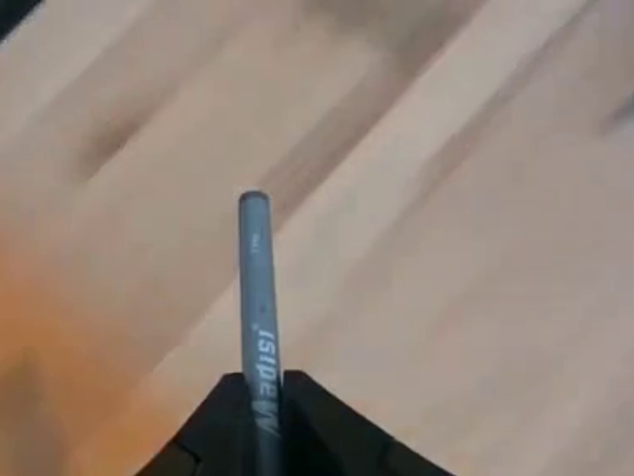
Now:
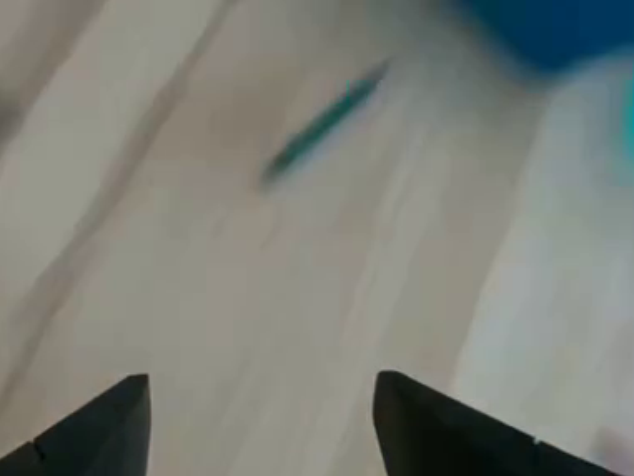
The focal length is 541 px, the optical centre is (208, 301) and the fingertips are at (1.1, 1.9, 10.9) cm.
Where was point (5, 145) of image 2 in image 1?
[429, 67]
